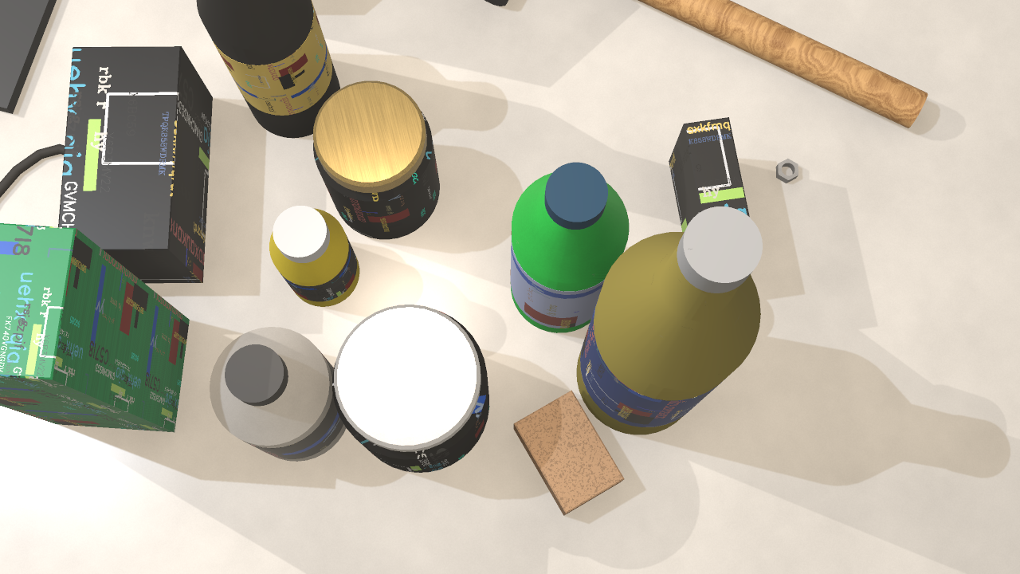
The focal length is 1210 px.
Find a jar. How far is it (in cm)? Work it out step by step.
Position in the image: (412, 387)
Opposite edges: (332, 388), (488, 388)
Apparent size = 488 - 332 = 156 px
True size ≈ 8.3 cm
Distance from the camera = focal length * true size / apparent size = 1210 * 8.3 / 156 = 64.4 cm
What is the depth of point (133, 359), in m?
0.649
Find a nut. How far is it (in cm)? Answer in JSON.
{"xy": [790, 165], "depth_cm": 77.5}
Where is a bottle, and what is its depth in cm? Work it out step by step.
Position in the image: (672, 322)
Opposite edges: (619, 257), (726, 377)
Apparent size = sqrt((726 - 619)^2 + (377 - 257)^2) = 161 px
True size ≈ 7.4 cm
Distance from the camera = focal length * true size / apparent size = 1210 * 7.4 / 161 = 55.6 cm
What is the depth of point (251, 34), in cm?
64.0
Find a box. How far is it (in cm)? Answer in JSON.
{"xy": [139, 159], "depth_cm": 69.4}
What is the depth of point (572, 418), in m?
0.712
